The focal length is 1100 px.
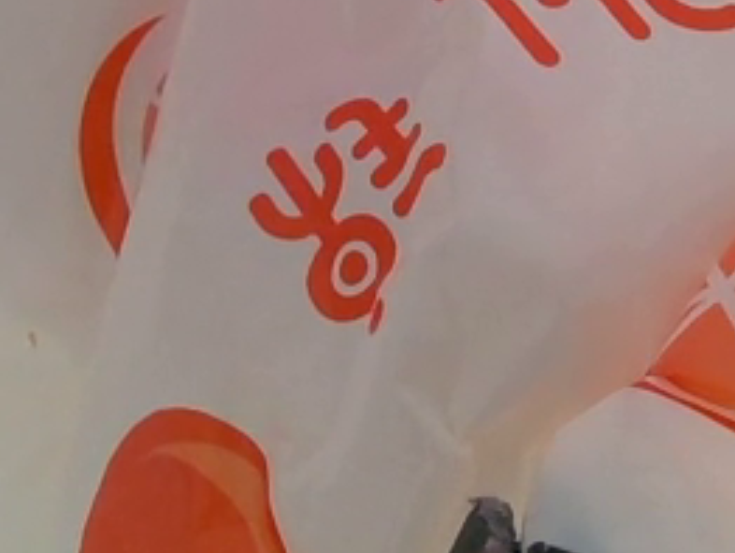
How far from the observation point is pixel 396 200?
0.487ft

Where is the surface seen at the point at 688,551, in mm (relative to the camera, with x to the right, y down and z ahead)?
(30, 26, 102)

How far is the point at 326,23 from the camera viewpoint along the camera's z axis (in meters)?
0.160

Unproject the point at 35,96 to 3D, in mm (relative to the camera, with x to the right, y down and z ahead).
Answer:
(-59, -33, 204)

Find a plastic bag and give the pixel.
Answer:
[399, 147]

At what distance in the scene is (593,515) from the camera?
0.103 meters

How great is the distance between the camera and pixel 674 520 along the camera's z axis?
10.3 centimetres

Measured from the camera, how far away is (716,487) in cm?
10.5

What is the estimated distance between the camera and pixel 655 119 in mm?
132

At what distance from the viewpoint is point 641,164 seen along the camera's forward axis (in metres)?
0.131

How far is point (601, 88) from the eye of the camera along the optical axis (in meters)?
0.135
